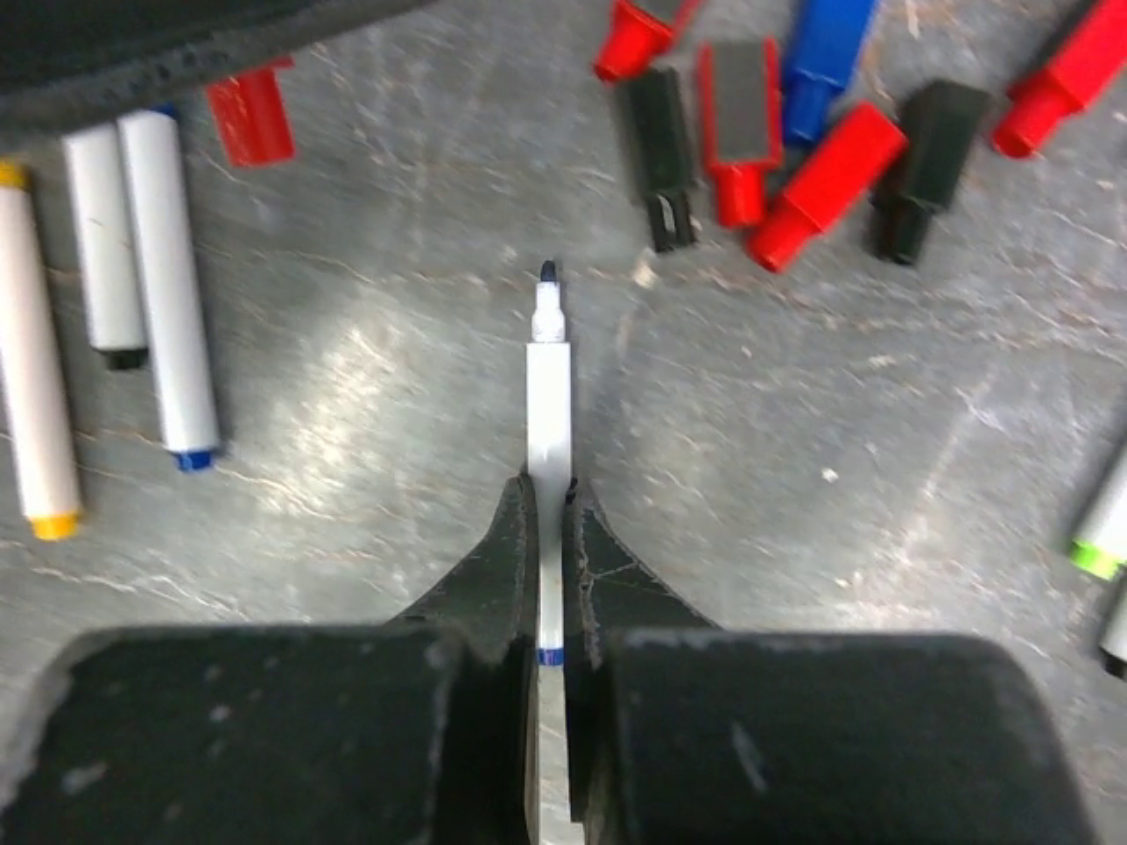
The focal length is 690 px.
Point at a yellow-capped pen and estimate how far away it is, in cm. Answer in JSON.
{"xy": [37, 421], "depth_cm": 14.2}
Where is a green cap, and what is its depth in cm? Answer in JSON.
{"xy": [1089, 558], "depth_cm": 15.0}
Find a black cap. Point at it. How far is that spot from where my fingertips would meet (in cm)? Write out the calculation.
Where the fingertips would meet: pixel (554, 502), depth ≈ 14.9 cm
Black cap: pixel (941, 118), depth ≈ 12.8 cm
Forward = object depth - fingertip depth = 12.8 - 14.9 = -2.1 cm
Right of the fingertips ≈ 7.3 cm
Down from the fingertips ≈ -7.5 cm
Distance = √(forward² + right² + down²) = √((-2.1)² + 7.3² + (-7.5)²) = 10.7 cm
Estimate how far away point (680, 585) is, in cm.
15.7
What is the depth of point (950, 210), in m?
0.144
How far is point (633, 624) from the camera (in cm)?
7.6
